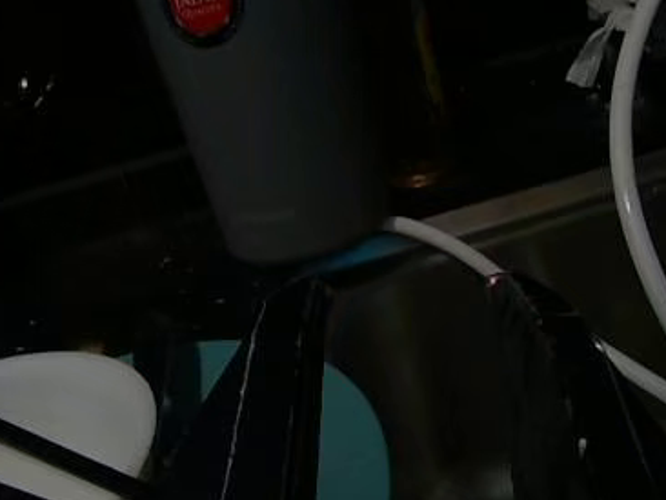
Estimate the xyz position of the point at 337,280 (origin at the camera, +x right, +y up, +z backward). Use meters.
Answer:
(0.003, -0.017, -0.436)

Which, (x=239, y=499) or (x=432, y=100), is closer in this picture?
(x=239, y=499)

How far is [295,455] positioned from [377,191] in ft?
1.264

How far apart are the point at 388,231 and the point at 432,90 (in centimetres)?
9.8

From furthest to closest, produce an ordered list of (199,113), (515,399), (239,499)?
(199,113)
(515,399)
(239,499)

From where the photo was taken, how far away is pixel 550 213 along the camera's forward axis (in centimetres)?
43.4

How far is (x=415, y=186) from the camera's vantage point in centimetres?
49.1

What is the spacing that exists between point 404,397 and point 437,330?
0.044 m

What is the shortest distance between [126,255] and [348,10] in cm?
22.2

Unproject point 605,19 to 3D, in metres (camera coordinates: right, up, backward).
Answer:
(0.177, 0.150, -0.465)

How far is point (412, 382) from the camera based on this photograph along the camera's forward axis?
1.444 ft

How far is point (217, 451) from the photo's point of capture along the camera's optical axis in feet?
0.236

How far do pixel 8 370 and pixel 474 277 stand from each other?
0.848ft

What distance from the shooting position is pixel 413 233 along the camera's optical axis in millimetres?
444

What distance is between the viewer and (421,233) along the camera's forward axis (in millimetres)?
441

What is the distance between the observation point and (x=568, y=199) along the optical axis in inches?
17.21

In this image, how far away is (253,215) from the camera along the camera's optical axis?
425mm

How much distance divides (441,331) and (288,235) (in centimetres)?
10.8

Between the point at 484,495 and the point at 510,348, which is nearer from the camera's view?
the point at 510,348

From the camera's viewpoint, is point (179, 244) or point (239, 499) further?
point (179, 244)

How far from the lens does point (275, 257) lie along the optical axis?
43.5cm

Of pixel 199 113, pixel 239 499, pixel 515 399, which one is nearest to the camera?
pixel 239 499

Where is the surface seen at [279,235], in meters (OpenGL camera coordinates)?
(-0.030, 0.009, -0.429)
